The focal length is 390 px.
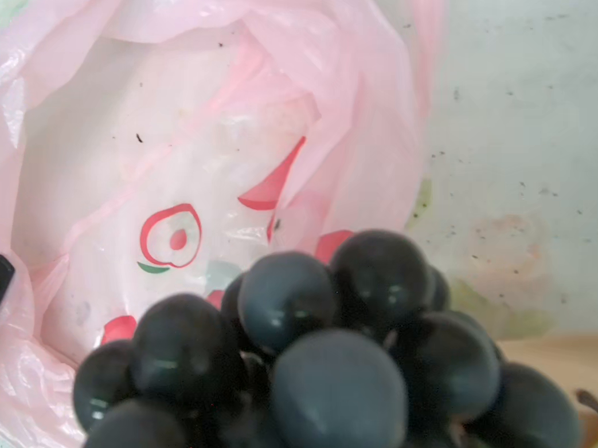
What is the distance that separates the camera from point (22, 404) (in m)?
0.21

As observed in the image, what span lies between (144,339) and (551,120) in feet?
0.87

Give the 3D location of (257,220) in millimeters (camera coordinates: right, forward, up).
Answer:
(-31, 272, 1)

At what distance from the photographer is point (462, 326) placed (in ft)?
0.30

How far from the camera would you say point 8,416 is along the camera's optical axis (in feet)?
0.68

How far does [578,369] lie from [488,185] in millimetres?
106

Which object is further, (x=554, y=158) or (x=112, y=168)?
(x=112, y=168)

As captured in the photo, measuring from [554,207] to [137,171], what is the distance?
0.27m

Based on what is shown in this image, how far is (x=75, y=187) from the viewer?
11.56 inches

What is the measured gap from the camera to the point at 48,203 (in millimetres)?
294

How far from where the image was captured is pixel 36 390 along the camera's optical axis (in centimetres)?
21.8

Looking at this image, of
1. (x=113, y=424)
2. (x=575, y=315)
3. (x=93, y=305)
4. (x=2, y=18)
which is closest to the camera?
(x=113, y=424)

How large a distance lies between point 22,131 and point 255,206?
163 mm

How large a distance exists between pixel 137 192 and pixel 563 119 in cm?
27.3

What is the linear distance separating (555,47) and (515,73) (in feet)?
0.08

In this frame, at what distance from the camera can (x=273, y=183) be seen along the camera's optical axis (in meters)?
0.28

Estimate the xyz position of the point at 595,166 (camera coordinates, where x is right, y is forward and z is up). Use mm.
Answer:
(153, 259, 29)

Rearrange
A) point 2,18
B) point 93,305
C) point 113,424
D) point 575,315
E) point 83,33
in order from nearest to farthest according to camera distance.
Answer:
point 113,424, point 83,33, point 575,315, point 93,305, point 2,18

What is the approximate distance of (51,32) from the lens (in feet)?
0.66

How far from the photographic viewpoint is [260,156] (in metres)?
0.28

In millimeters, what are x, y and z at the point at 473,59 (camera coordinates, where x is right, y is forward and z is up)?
(101, 277, 95)

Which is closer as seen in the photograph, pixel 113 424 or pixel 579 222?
pixel 113 424

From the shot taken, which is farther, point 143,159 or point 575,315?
point 143,159
